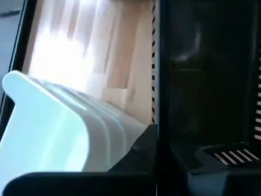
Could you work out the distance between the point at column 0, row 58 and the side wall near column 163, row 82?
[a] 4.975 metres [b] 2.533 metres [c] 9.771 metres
b
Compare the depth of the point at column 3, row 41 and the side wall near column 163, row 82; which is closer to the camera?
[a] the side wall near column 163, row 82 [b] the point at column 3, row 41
a
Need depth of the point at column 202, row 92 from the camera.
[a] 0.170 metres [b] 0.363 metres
a
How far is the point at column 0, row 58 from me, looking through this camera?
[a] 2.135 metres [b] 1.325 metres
a
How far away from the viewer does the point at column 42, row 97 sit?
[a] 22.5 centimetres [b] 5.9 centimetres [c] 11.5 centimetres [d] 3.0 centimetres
a
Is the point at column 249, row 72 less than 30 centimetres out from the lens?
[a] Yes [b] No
a
